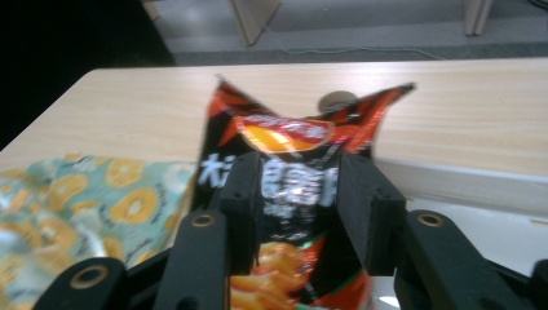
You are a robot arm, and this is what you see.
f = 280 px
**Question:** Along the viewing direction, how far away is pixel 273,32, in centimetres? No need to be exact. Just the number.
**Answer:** 177

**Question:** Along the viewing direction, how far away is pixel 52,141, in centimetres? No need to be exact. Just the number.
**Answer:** 46

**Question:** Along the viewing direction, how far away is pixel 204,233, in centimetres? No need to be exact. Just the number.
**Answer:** 6

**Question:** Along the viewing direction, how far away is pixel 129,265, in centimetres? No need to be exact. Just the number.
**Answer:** 25

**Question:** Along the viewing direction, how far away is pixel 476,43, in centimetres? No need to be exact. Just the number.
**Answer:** 127

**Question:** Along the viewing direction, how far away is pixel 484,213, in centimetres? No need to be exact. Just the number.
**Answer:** 23

